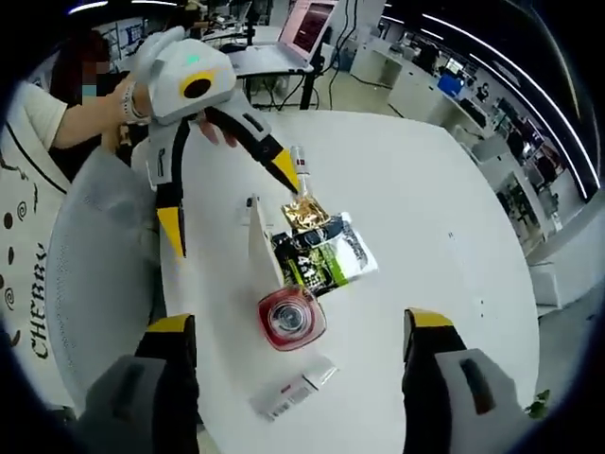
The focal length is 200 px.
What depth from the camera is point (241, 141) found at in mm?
179

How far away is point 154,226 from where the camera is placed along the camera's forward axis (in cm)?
30.5

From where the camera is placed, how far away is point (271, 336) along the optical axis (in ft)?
0.360

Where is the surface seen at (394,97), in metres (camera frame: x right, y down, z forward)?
(1.348, -1.833, 2.166)

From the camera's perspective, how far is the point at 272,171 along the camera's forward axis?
195mm

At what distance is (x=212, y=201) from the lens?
0.330 m

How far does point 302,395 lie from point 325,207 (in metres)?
0.305

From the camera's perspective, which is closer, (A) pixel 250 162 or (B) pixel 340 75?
(A) pixel 250 162

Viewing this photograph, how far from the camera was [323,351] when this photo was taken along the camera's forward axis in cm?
24.1

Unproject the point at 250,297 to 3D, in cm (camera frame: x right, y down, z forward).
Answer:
(-6.9, 9.9, 26.5)

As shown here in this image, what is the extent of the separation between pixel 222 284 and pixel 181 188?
16.1cm

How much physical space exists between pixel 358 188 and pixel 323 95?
237.1 centimetres

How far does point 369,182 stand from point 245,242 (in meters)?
0.287

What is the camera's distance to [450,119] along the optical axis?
171.7cm

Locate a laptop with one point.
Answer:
(307, 21)

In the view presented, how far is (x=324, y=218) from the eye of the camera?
34.2cm

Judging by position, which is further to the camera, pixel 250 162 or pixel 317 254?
pixel 250 162

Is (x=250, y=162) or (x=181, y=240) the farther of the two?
(x=250, y=162)
